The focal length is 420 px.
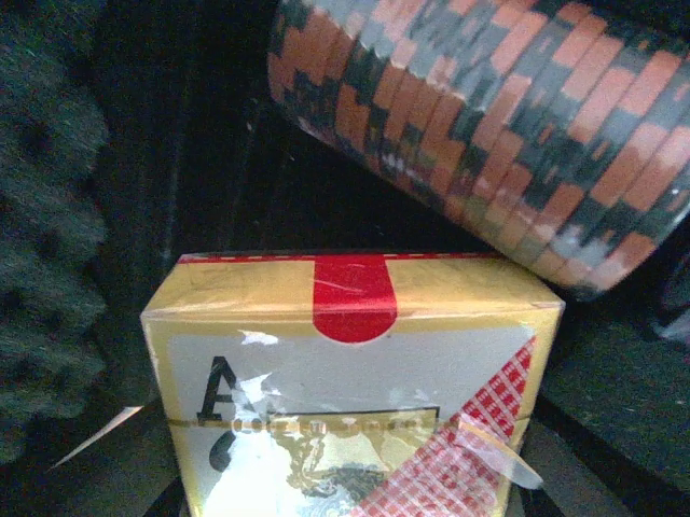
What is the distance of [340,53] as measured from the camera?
6.9 cm

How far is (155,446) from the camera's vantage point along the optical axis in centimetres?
7.7

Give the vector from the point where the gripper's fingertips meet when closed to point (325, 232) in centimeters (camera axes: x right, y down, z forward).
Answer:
(-0.7, -4.1, 2.6)

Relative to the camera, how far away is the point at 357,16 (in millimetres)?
67

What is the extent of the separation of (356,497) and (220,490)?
0.080ft

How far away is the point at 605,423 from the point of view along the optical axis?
0.313 ft

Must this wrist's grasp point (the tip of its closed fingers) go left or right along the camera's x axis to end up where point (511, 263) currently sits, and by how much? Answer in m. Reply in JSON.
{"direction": "right", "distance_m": 0.029}

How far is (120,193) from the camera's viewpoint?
123 millimetres

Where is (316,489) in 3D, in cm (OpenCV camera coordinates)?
(-0.5, 4.1, 7.5)

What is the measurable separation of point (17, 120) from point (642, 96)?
123 mm

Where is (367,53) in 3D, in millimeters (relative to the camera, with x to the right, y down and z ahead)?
(3, -32, 67)

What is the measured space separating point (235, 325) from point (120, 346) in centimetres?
12.1

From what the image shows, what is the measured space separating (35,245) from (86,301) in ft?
0.108

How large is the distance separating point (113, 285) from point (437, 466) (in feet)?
0.398

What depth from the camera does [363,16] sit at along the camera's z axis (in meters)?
0.066

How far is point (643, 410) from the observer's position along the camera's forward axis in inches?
3.52

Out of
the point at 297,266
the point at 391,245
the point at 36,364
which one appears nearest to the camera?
the point at 297,266

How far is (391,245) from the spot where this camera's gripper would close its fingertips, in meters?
0.043

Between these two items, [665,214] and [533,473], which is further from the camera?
[533,473]

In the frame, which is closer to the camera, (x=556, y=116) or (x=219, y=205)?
(x=556, y=116)

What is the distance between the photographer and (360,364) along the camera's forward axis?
2.61 inches

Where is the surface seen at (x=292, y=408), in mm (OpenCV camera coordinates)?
(-9, 25, 69)

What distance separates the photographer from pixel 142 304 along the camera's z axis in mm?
144

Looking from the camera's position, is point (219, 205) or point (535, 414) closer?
point (535, 414)

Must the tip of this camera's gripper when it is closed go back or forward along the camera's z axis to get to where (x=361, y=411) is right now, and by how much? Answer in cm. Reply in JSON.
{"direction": "back", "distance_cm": 2.6}

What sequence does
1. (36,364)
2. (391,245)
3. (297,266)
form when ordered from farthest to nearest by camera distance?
(36,364), (391,245), (297,266)
